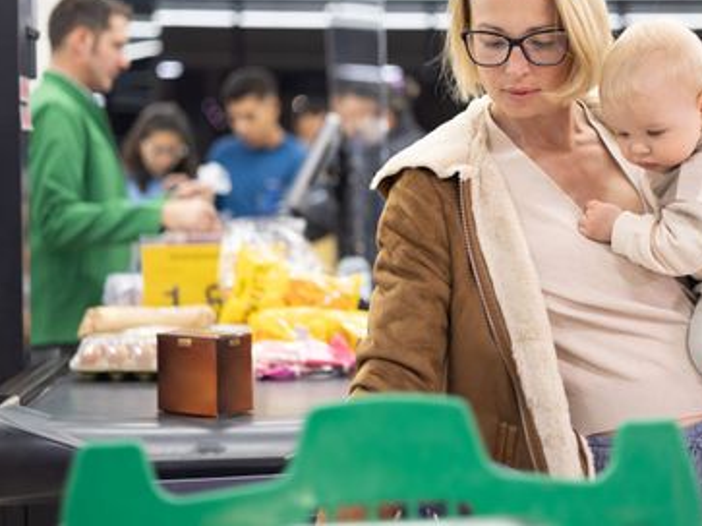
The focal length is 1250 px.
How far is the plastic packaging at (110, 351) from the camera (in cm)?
286.9
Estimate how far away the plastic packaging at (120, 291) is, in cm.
351.8
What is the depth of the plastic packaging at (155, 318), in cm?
304.7
